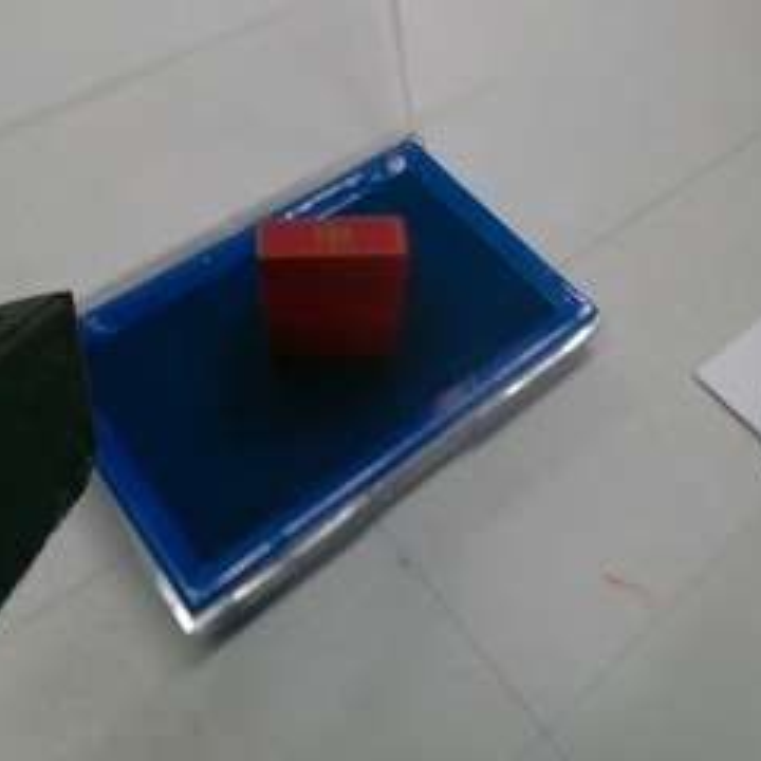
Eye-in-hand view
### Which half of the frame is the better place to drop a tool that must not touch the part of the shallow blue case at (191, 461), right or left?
right

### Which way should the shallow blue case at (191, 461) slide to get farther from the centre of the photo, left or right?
left

